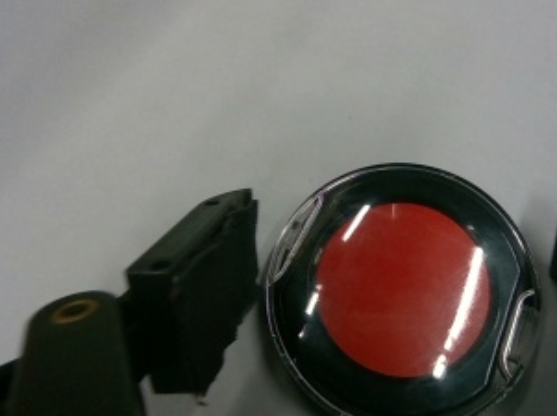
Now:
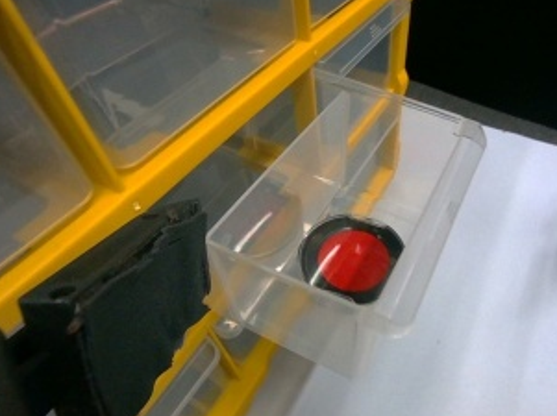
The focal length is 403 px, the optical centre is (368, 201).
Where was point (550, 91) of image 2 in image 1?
out of view
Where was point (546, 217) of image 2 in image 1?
out of view
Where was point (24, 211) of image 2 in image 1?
out of view
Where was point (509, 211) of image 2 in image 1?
out of view
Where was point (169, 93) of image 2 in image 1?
out of view
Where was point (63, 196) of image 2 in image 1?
out of view
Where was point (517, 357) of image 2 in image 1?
out of view
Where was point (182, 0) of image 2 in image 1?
out of view
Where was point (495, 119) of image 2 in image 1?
out of view
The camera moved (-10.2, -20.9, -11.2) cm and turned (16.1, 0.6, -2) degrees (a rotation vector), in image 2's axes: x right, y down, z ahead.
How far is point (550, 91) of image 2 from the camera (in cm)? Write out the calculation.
In image 1: out of view, so can't triangulate
Depth by eye ≈ 128.2 cm
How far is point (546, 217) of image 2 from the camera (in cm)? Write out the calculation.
In image 1: out of view, so can't triangulate
Depth by eye ≈ 41.9 cm
